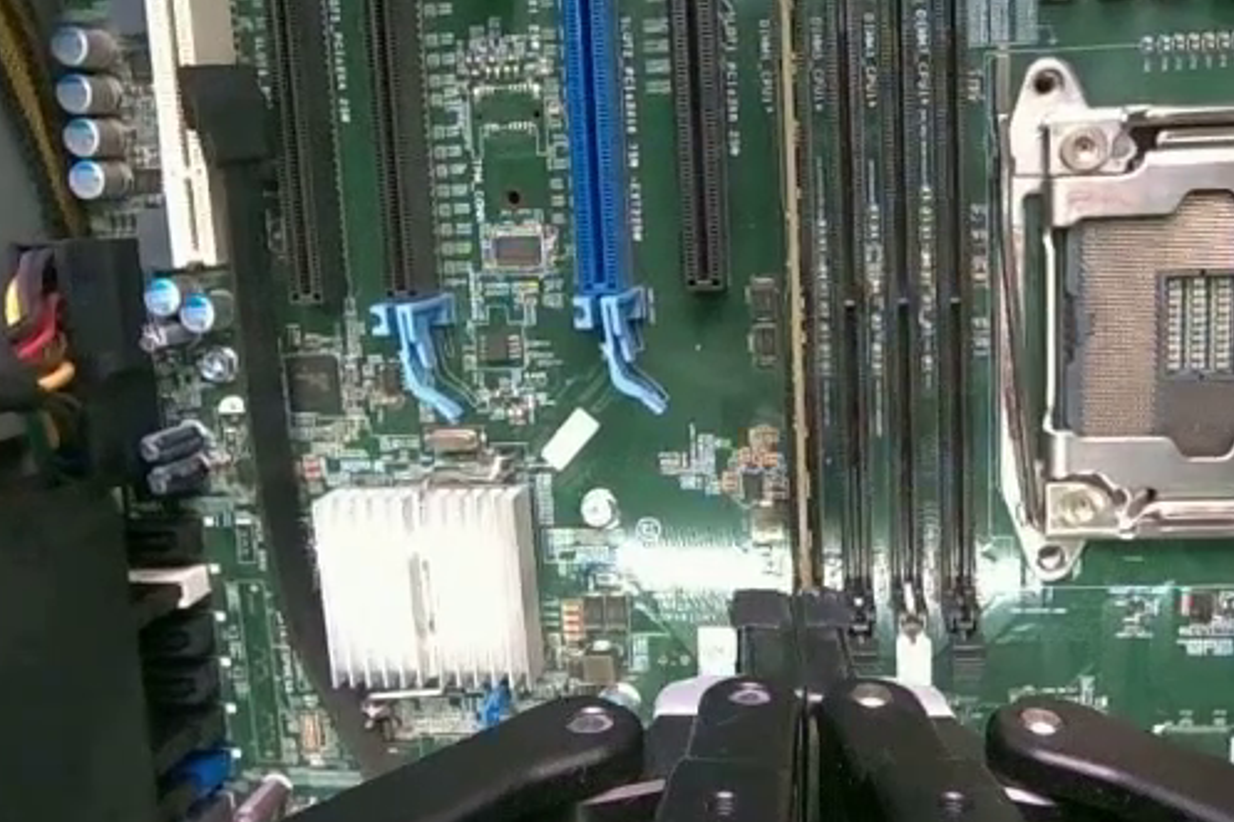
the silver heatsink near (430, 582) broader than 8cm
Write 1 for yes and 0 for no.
0
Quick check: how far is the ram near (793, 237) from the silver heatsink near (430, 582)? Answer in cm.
around 10.4cm
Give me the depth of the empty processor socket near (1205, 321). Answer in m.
around 0.191m
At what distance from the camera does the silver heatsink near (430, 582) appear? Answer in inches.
around 8.0in
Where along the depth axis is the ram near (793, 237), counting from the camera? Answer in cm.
around 19.3cm
